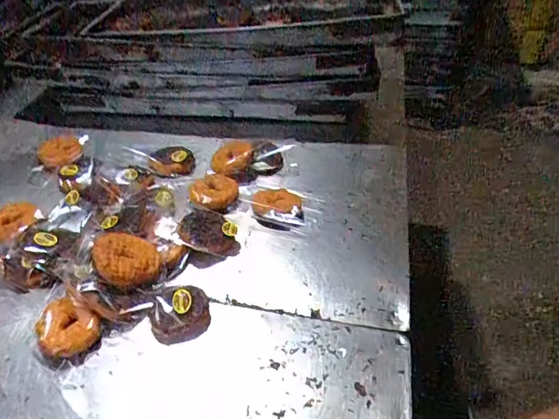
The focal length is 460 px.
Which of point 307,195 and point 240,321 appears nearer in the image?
point 240,321

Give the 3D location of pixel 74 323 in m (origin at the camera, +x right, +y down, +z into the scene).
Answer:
(-0.314, 0.174, 0.699)

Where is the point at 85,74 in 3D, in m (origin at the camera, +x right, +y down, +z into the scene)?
(-0.494, -0.343, 1.160)

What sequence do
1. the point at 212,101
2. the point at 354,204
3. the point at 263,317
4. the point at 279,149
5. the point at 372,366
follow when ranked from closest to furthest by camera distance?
the point at 372,366, the point at 263,317, the point at 354,204, the point at 279,149, the point at 212,101

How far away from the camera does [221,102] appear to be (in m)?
1.147

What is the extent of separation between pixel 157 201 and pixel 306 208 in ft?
0.992

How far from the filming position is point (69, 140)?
1.080 metres

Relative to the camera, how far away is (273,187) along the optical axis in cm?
99.7

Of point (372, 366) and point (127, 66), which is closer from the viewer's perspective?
point (372, 366)

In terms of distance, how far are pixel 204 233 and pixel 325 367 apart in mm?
325

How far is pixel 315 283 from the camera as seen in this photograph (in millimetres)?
802

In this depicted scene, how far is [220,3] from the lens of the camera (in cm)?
88.7

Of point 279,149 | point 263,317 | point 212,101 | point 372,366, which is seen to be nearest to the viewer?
point 372,366

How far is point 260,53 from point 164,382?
636 mm

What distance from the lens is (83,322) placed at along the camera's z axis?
0.701 m

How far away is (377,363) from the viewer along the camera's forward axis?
2.259 ft

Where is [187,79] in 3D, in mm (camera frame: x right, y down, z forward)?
(-222, -313, 1098)

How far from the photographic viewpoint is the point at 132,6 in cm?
98.3

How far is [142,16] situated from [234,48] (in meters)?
0.220

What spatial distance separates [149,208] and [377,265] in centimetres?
44.3

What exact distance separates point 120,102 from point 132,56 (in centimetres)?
17.1

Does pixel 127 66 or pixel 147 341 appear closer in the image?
pixel 147 341

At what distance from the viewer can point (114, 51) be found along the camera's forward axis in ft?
3.541
